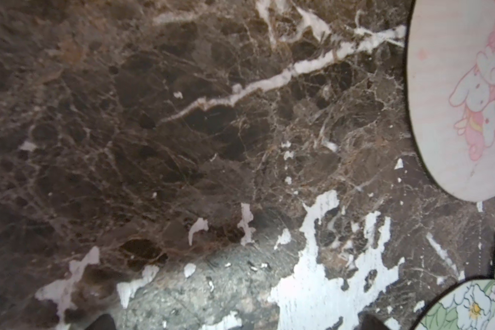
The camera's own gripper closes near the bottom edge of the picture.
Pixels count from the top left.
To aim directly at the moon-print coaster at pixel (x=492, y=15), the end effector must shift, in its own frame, up.
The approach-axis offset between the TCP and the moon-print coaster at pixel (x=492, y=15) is 13 cm.
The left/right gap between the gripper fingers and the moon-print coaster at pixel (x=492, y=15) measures 17 cm right.
